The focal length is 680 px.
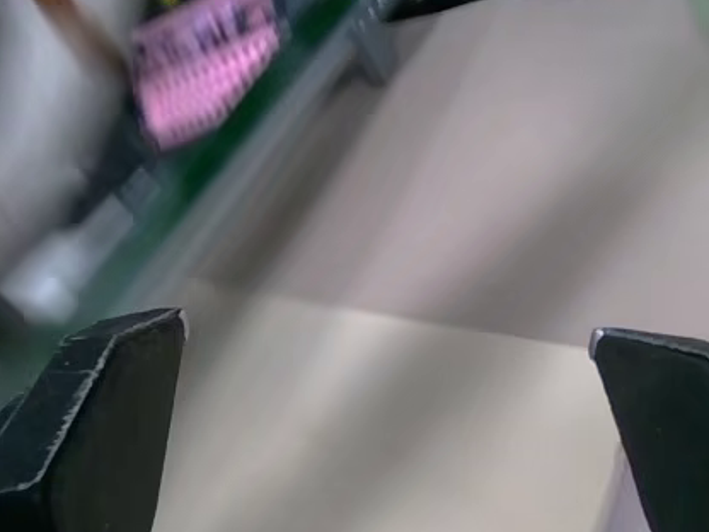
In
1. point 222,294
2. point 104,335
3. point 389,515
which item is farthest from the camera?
point 222,294

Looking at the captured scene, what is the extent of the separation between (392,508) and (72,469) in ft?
0.754

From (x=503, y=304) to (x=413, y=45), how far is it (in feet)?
1.161

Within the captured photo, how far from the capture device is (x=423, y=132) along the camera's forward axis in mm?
500

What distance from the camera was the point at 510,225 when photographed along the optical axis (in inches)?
14.73

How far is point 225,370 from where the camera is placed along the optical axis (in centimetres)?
40.0

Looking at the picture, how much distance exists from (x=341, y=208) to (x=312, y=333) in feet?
0.396

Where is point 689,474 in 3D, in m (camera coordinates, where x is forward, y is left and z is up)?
(0.079, -0.040, -0.025)

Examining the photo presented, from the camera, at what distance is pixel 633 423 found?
9.4cm

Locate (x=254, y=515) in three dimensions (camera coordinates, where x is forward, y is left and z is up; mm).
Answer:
(305, 46, -115)

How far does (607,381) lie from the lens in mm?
102

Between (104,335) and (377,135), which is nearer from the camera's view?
(104,335)

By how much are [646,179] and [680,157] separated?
21mm

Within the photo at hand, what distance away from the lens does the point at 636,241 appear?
0.320 m

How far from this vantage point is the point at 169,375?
0.098m

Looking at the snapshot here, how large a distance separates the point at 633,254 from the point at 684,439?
25.1cm

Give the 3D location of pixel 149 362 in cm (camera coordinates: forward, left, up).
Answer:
(8.5, 2.6, -1.2)

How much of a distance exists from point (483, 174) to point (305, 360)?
0.529 ft

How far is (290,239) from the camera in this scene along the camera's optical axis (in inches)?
18.91

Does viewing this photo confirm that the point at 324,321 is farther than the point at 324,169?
No

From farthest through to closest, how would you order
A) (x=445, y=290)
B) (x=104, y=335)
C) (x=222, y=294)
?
(x=222, y=294) → (x=445, y=290) → (x=104, y=335)

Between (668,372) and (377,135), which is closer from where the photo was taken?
(668,372)

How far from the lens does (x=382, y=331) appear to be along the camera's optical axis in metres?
0.361
